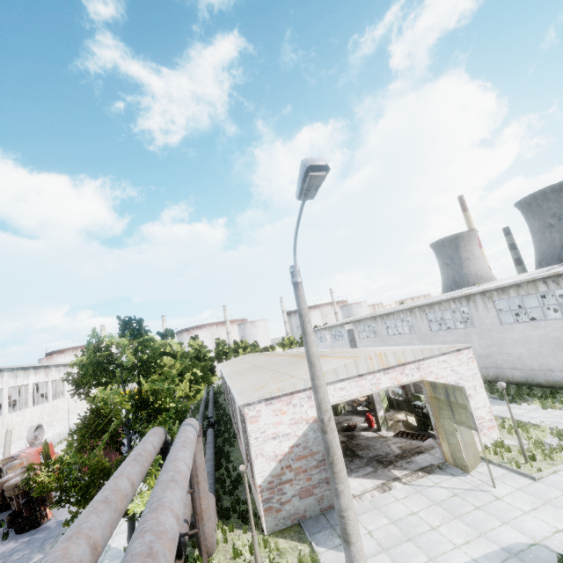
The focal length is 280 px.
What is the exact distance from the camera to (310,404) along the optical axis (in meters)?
12.7

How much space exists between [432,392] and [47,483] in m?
15.4

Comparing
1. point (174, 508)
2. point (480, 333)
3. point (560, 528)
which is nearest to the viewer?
point (174, 508)

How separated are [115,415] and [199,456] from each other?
3.11 m

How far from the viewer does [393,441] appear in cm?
1700

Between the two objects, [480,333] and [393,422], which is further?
[480,333]

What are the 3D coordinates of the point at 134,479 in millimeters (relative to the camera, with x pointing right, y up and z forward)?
(-2910, -3917, 5559)

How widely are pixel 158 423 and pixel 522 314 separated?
44.8 metres

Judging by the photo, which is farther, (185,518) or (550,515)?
(185,518)

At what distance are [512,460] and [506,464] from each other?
0.52 metres

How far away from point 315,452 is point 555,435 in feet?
39.9

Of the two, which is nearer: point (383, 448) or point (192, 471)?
point (192, 471)

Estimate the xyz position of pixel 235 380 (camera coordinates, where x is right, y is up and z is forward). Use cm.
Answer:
(-337, -722, 2053)

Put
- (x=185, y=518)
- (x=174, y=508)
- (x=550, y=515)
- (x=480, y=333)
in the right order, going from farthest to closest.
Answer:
(x=480, y=333) > (x=185, y=518) > (x=550, y=515) > (x=174, y=508)

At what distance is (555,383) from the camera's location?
2033cm

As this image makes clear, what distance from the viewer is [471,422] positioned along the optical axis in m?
11.6

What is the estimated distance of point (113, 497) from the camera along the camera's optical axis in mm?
4691

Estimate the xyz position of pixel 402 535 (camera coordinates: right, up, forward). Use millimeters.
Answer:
(4183, -8776, 9734)

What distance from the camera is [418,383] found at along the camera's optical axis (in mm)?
19500

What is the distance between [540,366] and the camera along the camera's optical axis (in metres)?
21.1

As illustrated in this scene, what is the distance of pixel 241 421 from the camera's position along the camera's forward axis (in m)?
16.0

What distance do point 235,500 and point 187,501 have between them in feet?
7.83

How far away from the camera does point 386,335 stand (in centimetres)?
3897
